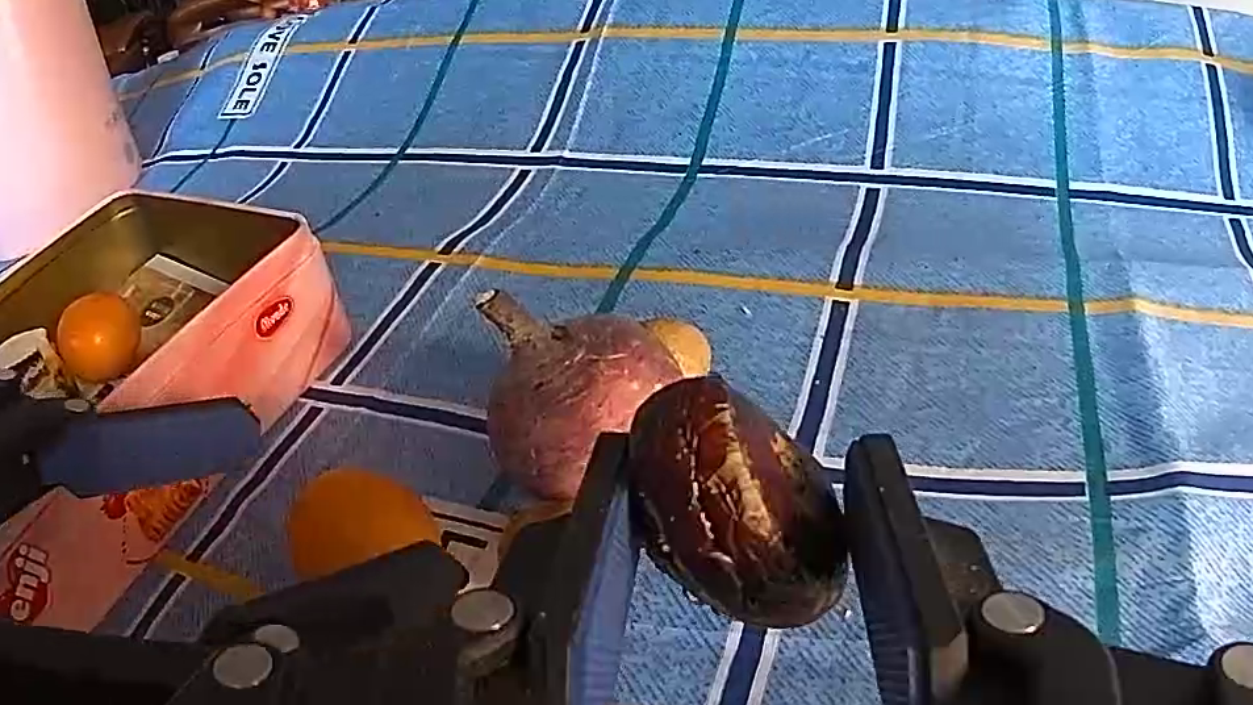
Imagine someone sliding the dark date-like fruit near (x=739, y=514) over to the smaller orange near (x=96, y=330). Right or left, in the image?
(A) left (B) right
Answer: A
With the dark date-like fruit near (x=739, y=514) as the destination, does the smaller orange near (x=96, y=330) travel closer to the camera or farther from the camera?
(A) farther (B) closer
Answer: B
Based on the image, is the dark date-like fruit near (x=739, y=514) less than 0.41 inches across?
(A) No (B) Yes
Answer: A
